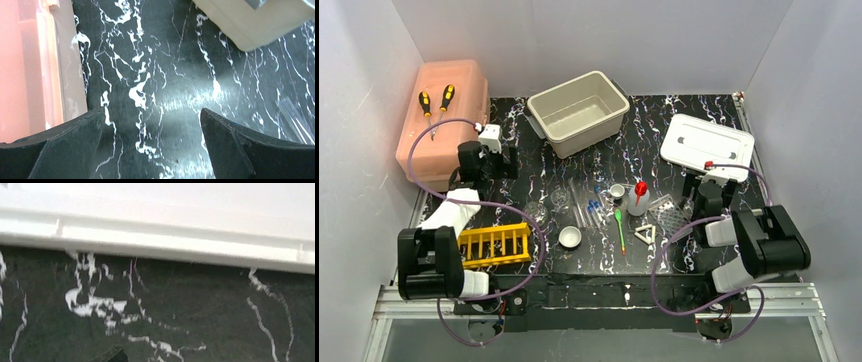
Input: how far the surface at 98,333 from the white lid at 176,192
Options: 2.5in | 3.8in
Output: 3.8in
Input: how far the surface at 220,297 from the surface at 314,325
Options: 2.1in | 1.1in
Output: 2.1in
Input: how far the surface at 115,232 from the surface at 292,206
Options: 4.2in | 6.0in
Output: 4.2in
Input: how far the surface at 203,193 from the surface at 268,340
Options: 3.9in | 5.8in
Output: 3.9in
